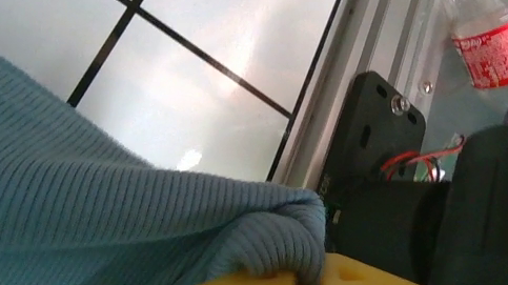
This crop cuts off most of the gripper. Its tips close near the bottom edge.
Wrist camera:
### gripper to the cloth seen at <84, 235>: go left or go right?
left

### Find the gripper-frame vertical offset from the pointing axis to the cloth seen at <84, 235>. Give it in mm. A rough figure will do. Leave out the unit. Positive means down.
-10

